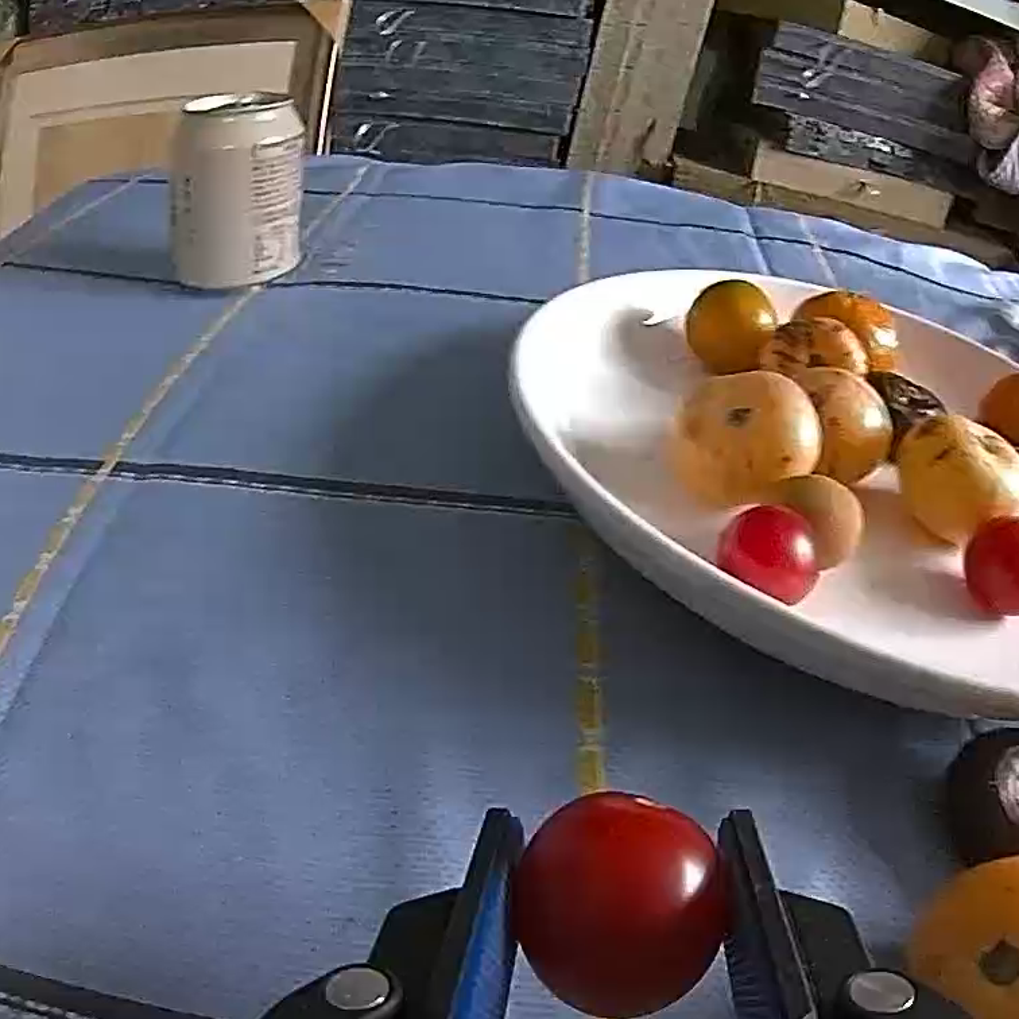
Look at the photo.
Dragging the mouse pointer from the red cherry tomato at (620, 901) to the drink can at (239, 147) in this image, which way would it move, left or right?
Left.
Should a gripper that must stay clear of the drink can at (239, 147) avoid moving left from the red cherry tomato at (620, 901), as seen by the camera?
Yes.
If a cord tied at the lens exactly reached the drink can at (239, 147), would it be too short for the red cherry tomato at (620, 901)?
No.
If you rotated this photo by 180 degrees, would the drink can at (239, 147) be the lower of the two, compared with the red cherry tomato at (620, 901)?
Yes.
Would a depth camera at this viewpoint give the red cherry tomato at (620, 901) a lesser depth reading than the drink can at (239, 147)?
Yes.
